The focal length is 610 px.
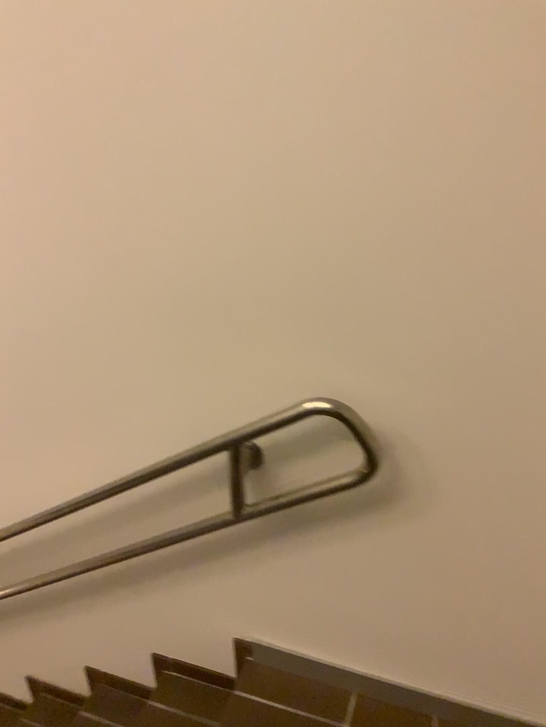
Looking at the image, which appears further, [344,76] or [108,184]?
[108,184]

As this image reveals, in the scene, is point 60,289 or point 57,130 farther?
point 60,289

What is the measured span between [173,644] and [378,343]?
47.9 inches

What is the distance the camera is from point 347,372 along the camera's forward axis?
3.80 ft

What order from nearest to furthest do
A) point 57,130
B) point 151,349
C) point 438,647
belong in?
point 57,130, point 151,349, point 438,647

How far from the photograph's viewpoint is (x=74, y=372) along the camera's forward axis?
1410 mm

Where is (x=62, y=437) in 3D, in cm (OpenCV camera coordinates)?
(-53, 21, 154)

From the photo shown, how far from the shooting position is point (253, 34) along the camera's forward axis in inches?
36.9

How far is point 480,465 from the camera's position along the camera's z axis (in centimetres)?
115

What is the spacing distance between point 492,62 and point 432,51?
8cm

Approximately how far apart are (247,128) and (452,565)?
97cm

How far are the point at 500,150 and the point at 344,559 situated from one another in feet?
3.06

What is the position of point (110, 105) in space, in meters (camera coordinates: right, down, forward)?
(-0.28, -0.44, 1.07)

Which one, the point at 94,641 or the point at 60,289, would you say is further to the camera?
the point at 94,641

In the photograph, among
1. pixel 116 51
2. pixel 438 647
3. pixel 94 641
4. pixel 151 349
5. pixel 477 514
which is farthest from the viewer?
pixel 94 641

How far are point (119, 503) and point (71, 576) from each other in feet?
1.35

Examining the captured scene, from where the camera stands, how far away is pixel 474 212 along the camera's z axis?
946 mm

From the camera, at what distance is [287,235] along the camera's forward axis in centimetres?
107

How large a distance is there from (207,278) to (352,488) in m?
0.53

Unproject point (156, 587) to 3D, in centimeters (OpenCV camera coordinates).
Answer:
(-32, 65, 170)

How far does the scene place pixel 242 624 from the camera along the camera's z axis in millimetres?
1642

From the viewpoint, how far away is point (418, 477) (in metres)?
1.21

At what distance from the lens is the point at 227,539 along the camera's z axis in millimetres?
1503
